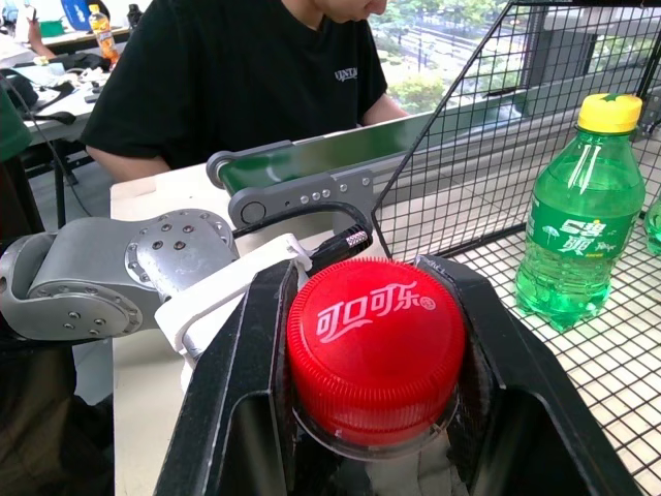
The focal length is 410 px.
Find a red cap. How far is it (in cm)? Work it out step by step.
Position in the image: (375, 349)
Edge pixels: (376, 258), (376, 446)
Span in the image = 446 - 258 = 188 px
Physical span ≈ 3.3 cm
Depth = focal length · physical span / span in the image = 410 · 3.3 / 188 = 7.2 cm
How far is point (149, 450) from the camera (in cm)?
24.1
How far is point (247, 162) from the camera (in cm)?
40.6
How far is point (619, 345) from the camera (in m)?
0.274
